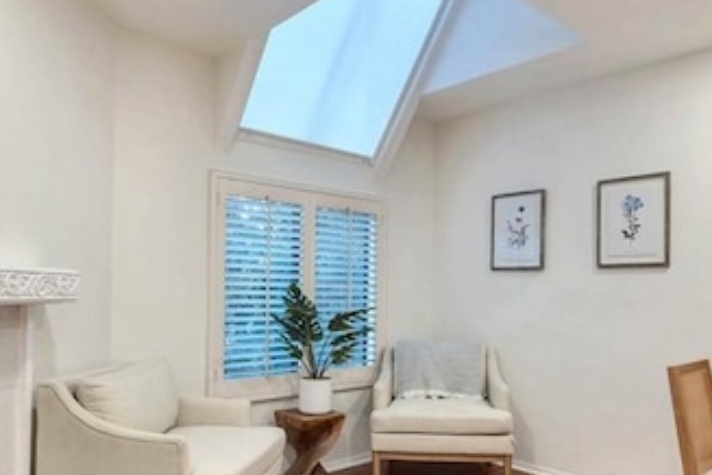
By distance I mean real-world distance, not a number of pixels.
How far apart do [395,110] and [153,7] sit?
1.73 meters

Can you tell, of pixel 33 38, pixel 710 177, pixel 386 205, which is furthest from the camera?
pixel 386 205

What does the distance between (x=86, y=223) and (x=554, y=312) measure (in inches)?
112

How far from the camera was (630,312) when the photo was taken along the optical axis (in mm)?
3400

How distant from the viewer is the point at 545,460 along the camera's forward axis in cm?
374

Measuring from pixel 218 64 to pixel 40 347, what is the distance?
6.26 ft

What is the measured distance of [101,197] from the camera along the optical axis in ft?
9.99

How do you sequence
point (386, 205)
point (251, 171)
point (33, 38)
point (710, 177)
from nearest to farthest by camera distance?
point (33, 38) → point (710, 177) → point (251, 171) → point (386, 205)

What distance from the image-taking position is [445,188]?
15.3 feet

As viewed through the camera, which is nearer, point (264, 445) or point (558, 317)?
point (264, 445)

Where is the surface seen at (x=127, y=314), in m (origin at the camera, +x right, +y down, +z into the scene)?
(-1.22, 0.43, 3.18)

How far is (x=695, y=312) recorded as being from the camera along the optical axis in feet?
10.2

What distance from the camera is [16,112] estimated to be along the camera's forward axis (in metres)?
2.39

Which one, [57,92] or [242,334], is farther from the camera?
[242,334]

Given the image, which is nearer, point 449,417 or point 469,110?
point 449,417

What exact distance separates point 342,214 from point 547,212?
1.42 m

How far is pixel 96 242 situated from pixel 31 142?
65 cm

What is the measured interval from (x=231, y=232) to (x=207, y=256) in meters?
0.21

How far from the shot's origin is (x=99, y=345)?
2976 mm

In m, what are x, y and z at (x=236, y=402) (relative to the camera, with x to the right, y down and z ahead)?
(-0.63, 0.89, 3.10)

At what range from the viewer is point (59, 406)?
2342mm

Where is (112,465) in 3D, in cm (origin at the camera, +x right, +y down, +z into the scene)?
(-95, 90, 229)

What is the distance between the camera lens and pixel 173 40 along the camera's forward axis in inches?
134
